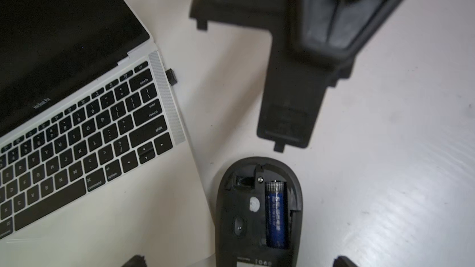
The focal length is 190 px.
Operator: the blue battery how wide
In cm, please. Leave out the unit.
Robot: 1.5
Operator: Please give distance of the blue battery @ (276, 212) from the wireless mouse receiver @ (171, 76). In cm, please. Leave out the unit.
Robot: 16.4
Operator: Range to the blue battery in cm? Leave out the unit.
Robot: 13.0
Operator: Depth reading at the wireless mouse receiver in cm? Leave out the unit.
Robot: 19.7
